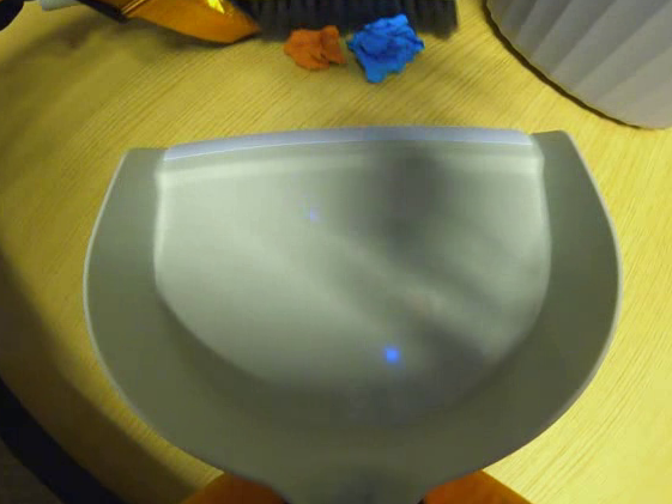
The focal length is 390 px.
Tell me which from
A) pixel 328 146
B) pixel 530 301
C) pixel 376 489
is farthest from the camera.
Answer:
pixel 328 146

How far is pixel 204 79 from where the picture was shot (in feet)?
0.670

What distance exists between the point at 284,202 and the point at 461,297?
9.0cm

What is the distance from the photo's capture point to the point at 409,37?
0.629ft

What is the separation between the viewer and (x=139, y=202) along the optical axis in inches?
6.40

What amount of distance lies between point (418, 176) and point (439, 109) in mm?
60

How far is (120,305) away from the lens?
0.132m

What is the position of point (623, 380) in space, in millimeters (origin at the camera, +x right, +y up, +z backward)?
(154, -76, -152)

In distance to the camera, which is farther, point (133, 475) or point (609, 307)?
point (133, 475)

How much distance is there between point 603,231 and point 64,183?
0.284 meters

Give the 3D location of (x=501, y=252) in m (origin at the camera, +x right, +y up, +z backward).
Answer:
(0.071, 0.001, -0.154)

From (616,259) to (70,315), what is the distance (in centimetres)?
25.9

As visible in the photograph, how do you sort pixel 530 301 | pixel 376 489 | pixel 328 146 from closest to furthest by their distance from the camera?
pixel 376 489, pixel 530 301, pixel 328 146

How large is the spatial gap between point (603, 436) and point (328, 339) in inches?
6.40

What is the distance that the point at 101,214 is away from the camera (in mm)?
138

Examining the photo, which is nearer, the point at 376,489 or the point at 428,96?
the point at 376,489

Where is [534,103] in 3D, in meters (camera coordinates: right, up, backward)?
(0.117, 0.103, -0.192)

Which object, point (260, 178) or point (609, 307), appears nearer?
point (609, 307)

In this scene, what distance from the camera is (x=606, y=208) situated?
119 millimetres

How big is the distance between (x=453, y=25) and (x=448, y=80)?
5.4cm

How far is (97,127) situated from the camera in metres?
0.202

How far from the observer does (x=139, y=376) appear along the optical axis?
0.372 feet

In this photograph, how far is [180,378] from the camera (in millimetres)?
129
